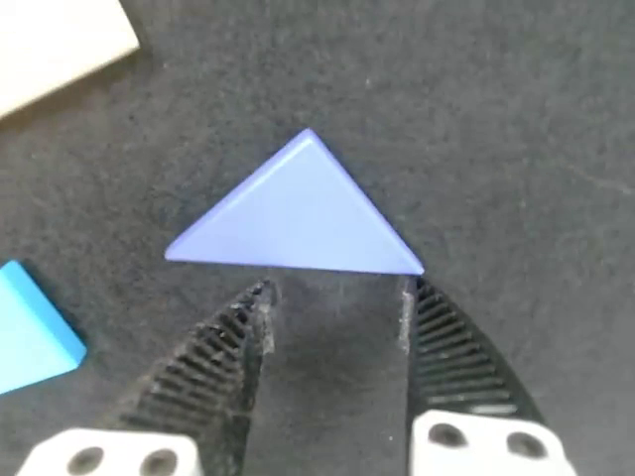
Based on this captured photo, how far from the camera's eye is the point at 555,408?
0.168 m

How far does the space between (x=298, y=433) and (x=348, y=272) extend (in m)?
0.068

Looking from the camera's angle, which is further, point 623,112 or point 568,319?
point 568,319

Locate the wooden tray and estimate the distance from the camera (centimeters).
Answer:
(60, 41), 10.0 centimeters

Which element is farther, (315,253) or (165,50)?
(315,253)

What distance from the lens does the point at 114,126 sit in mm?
109

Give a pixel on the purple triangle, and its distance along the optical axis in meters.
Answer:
(298, 212), 0.121 meters

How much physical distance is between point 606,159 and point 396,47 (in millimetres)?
66

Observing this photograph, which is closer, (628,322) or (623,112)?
(623,112)

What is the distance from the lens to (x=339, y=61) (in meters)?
0.106

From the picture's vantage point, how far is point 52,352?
0.131m

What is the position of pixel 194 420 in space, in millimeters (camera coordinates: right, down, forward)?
(-21, 35, 83)

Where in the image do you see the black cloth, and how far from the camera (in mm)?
(516, 118), 115 mm

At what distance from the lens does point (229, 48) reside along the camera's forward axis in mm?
103

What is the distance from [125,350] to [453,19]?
0.427 feet

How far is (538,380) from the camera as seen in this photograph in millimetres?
160

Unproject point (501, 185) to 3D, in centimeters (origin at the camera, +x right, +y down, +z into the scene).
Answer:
(5.2, -1.2, 12.3)

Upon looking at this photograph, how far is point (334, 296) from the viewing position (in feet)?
0.445

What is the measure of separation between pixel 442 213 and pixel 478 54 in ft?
0.137

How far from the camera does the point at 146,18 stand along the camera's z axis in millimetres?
99
